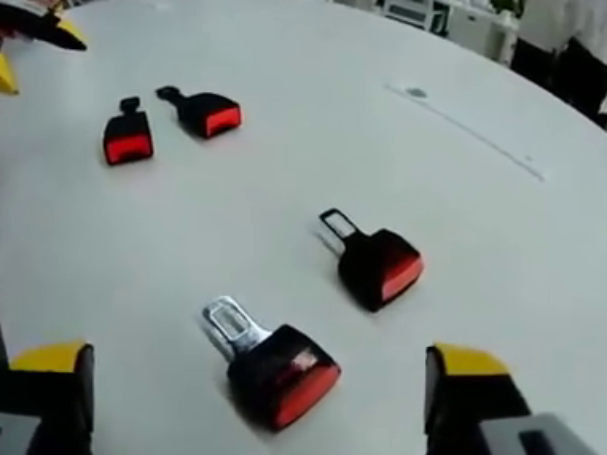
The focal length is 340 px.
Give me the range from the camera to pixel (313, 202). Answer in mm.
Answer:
295
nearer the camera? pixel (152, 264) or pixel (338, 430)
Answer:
pixel (338, 430)
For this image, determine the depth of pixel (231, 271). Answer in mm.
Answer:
235
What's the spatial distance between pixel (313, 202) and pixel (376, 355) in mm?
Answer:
144
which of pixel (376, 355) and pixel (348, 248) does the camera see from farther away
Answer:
pixel (348, 248)
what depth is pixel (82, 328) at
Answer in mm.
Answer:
182
